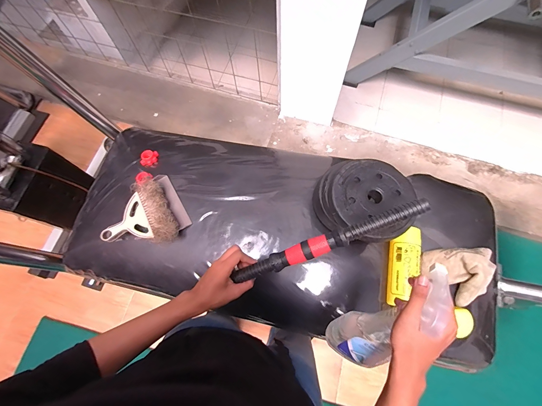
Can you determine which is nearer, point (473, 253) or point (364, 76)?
point (473, 253)

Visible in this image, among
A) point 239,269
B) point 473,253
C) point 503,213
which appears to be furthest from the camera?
point 503,213

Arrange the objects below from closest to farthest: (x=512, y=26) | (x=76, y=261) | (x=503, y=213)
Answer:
(x=76, y=261)
(x=503, y=213)
(x=512, y=26)

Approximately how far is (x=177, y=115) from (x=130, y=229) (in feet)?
3.66

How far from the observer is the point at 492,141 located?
1.86m

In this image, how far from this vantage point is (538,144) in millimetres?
1852

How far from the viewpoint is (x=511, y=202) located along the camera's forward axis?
134.6 centimetres

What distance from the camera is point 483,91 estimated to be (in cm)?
184.7

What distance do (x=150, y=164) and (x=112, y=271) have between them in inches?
12.07

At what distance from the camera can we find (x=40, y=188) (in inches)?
33.59

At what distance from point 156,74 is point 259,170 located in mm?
1392

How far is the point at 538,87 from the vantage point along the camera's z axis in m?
1.71

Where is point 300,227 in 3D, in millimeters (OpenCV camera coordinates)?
(74, 61, 668)

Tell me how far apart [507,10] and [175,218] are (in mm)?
1671

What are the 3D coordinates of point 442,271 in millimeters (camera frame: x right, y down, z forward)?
(219, 88, 343)

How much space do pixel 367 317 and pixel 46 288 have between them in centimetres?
149.3

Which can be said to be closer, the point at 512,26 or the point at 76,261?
the point at 76,261

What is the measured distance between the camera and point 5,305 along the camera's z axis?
1.23m

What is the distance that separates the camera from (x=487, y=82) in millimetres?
1792

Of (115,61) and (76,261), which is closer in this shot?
(76,261)

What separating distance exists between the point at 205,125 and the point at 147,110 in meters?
0.37

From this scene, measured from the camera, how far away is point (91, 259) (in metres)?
0.73

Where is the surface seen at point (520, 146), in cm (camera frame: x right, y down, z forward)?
(172.2, -38.9, 185.8)
